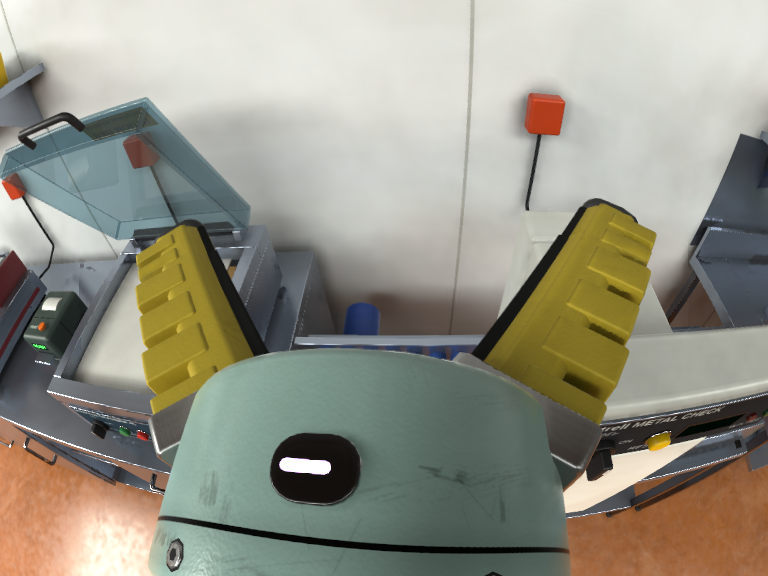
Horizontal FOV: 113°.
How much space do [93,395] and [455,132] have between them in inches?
37.69

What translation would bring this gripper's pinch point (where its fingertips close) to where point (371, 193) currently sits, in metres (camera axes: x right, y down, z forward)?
(-0.033, -0.230, 0.862)

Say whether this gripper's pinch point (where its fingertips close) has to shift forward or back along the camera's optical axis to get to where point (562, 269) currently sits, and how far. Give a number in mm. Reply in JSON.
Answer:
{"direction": "back", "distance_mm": 39}

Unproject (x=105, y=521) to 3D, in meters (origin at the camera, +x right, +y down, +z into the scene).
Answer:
(-1.339, 1.123, 1.285)

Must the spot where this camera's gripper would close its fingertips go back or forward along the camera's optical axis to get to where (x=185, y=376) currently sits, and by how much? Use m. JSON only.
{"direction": "back", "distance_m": 0.046}

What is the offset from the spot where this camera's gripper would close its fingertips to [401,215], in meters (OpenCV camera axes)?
(0.046, -0.181, 0.910)

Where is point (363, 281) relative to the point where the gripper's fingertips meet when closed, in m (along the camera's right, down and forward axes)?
(-0.066, -0.007, 1.112)

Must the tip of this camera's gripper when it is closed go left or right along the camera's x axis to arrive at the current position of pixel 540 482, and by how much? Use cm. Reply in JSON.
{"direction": "right", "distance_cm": 1.9}

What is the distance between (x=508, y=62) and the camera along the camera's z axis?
69.7 cm

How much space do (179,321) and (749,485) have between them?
7.760ft

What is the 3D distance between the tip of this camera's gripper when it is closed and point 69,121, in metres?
0.59

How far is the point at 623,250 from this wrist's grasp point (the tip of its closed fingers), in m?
0.07

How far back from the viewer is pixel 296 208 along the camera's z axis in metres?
1.02

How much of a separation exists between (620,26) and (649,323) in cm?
63.1

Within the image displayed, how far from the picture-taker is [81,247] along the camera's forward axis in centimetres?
116.0

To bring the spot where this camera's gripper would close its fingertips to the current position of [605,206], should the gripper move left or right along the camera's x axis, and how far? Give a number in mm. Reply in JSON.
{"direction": "right", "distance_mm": 60}

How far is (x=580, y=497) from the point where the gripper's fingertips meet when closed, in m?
0.68

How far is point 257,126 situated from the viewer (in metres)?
0.84

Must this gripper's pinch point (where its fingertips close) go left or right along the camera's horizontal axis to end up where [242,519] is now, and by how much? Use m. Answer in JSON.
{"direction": "left", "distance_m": 0.016}

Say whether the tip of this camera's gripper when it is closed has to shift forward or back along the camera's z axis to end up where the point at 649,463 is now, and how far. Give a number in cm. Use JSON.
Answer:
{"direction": "forward", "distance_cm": 29.8}
